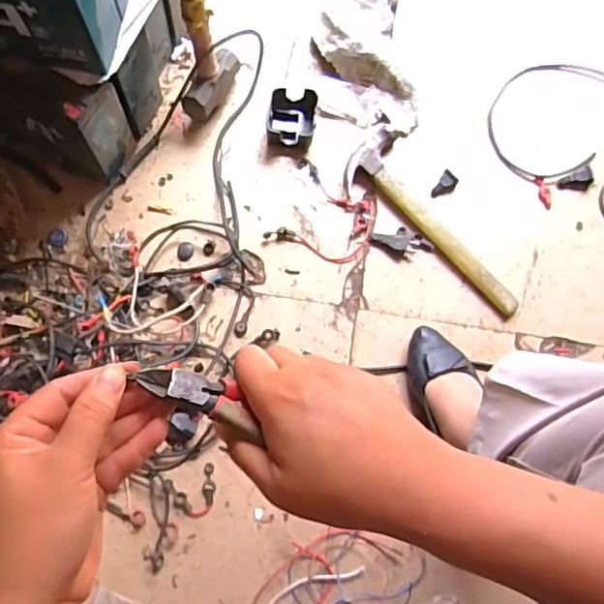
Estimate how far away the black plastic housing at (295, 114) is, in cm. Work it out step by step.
Edges: (283, 87), (284, 147)
Physical size ≈ 8.9 cm
Apparent size = √((284 − 283)² + (147 − 87)²) = 60 px
Focal length ≈ 570 px
Depth = focal length × physical size ÷ apparent size = 570 × 8.9 ÷ 60 = 84.5 cm
